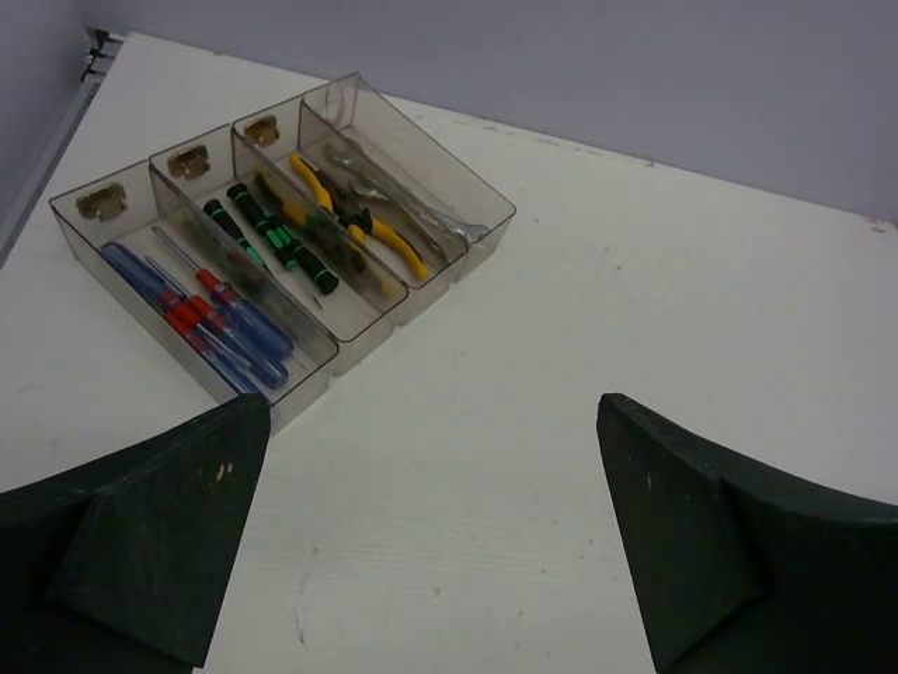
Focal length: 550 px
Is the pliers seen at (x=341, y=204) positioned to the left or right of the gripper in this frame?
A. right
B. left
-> B
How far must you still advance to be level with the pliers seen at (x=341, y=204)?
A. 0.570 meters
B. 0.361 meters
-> B
